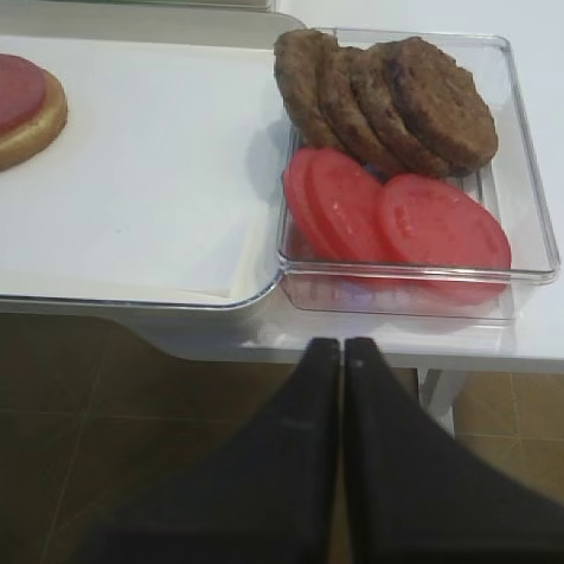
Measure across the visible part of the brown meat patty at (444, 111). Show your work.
Real size: about 8.5 cm
Edges: (408, 39), (473, 168)
Apparent size = sqrt((473 - 408)^2 + (168 - 39)^2) = 144 px
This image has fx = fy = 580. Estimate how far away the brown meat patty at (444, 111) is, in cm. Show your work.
Distance from the camera = focal length * real size / apparent size = 580 * 8.5 / 144 = 34.2 cm
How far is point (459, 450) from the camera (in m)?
0.07
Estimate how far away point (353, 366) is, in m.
0.10
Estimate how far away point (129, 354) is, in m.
1.14
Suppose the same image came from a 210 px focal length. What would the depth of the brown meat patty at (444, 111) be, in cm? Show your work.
Distance from the camera = focal length * real size / apparent size = 210 * 8.5 / 144 = 12.4 cm
